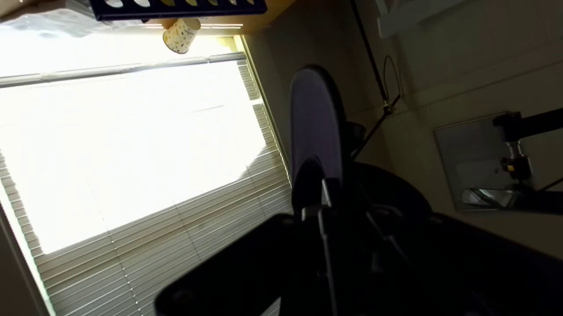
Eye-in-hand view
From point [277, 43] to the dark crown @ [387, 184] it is 48 inches.
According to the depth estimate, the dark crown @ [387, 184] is 9 inches from the camera.
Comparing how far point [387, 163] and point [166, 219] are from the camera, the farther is point [387, 163].
